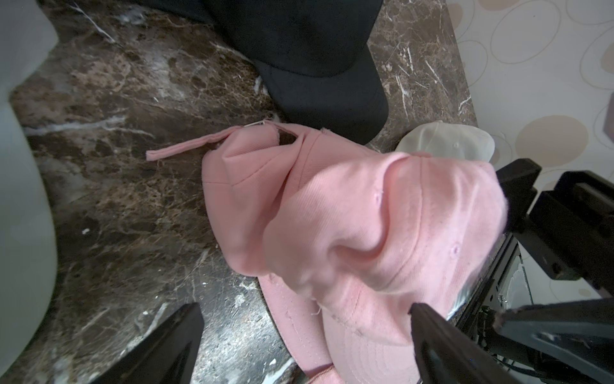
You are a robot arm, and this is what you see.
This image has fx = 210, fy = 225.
[INFO] pre-approach fingertip alignment for the pink cap: Right 2.6 centimeters, then up 2.9 centimeters
[INFO] TCP advance needed to reach the pink cap: 1.6 centimeters
